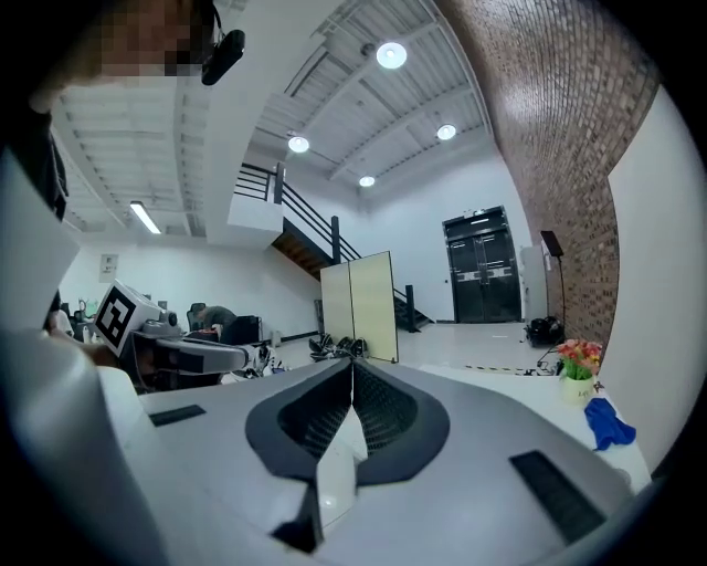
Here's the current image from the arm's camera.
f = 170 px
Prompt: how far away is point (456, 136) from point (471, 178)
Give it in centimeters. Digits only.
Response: 174

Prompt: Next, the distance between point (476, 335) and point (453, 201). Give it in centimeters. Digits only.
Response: 402

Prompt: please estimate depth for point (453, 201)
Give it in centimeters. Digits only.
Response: 456

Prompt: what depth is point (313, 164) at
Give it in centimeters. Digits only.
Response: 523

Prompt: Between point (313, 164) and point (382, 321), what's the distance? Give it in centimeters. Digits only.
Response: 582

